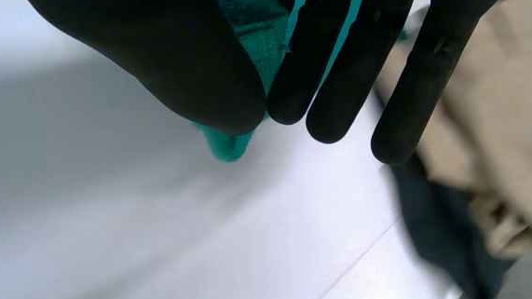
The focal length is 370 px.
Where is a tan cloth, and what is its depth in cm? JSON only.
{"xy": [503, 137], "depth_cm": 28.4}
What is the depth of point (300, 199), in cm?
27.1
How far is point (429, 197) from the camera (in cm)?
32.8
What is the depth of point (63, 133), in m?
0.178
